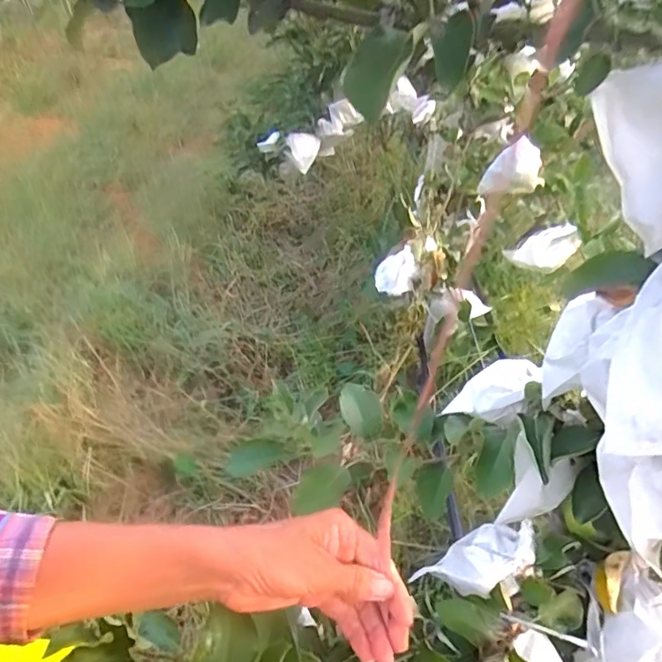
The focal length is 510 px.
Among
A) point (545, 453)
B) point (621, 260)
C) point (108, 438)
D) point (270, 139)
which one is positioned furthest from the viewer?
point (270, 139)

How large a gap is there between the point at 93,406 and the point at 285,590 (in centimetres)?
125.5

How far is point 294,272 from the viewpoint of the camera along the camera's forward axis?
2.237m

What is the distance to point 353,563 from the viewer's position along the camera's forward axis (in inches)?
14.39

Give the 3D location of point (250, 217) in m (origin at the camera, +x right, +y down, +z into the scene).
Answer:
(-0.391, -0.549, 2.461)

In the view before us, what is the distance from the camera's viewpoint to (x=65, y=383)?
136.0 cm

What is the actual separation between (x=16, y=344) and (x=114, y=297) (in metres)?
0.317

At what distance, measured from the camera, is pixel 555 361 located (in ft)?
1.520

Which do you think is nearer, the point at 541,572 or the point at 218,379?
the point at 541,572

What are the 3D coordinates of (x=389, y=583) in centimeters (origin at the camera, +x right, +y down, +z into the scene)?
(4.1, 17.7, 35.7)

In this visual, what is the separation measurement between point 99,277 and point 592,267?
1669 mm

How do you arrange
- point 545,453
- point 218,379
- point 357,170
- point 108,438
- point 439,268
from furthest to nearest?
point 357,170, point 218,379, point 108,438, point 439,268, point 545,453

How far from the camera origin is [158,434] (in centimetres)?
139.5

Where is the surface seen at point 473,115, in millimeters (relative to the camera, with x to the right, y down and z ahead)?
(315, -477, 1123)

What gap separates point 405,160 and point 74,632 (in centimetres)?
168.8

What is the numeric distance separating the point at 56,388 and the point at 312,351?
746 millimetres

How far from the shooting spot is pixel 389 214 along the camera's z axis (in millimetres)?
2026

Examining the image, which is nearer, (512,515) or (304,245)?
(512,515)

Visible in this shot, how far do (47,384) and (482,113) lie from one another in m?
1.271

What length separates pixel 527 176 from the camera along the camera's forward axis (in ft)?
3.371

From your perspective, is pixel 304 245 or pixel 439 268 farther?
pixel 304 245

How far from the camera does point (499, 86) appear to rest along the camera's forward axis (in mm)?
1086

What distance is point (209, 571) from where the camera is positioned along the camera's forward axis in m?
0.332
